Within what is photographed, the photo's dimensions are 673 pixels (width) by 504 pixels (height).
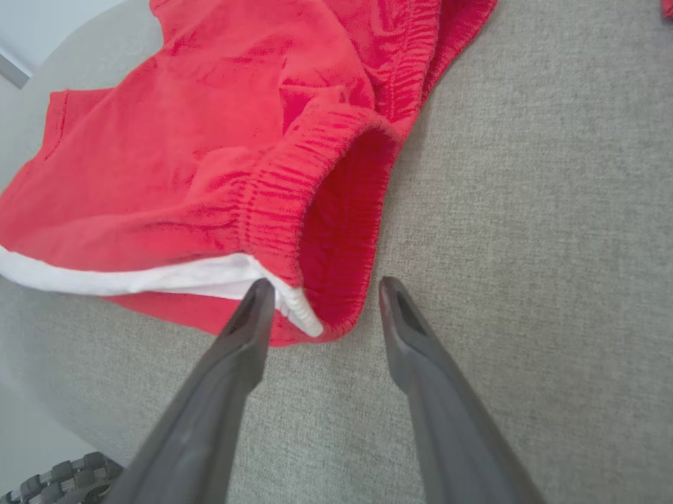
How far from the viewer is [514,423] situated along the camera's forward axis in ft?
0.321

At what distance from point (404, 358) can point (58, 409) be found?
0.221 metres

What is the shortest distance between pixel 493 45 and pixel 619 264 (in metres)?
0.103

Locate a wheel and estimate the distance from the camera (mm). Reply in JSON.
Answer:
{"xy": [58, 476], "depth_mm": 360}

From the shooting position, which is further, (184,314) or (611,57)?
(184,314)

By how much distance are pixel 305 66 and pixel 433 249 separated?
0.302 ft

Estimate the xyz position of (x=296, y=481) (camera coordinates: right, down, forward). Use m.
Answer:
(-0.015, 0.084, 0.125)

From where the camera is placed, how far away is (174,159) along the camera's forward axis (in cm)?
18.0

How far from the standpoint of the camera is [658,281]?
0.097 metres

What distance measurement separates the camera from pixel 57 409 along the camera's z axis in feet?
0.638

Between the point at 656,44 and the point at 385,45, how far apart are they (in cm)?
10.1

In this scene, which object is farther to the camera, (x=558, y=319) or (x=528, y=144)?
(x=528, y=144)

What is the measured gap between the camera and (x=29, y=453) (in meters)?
0.644

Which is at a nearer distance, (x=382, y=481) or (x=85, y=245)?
(x=382, y=481)

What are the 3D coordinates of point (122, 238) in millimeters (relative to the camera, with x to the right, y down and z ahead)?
(-107, -7, 170)

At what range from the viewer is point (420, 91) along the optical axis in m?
0.136

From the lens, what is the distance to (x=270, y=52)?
0.592 ft

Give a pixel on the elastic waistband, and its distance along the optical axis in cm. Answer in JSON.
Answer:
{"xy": [338, 211], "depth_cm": 13.6}

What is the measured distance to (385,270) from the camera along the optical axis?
13.0cm
